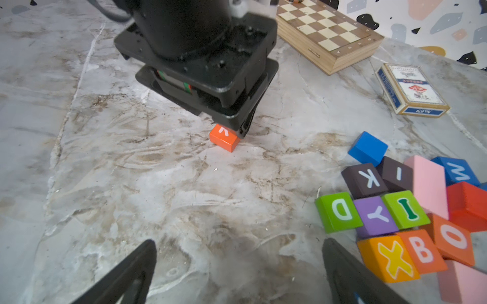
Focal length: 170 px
Query: What is the vertical displacement of the blue-edged card pack seen at (414, 89) from the gripper axis in the end effector's frame in centimeters? Return JSON. Count down as positive.
Result: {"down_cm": -5.2}
Query: Along the approach direction, how far must the gripper still advance to reach the blue-edged card pack seen at (414, 89) in centimeters? Return JSON.
Result: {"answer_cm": 19.4}
Query: on the wrist cam picture how far up or down is the wooden chessboard box seen at (329, 37) from where the fingers aim
(in centimeters) Return JSON. Use signs: + is down.
Result: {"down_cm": -11.9}
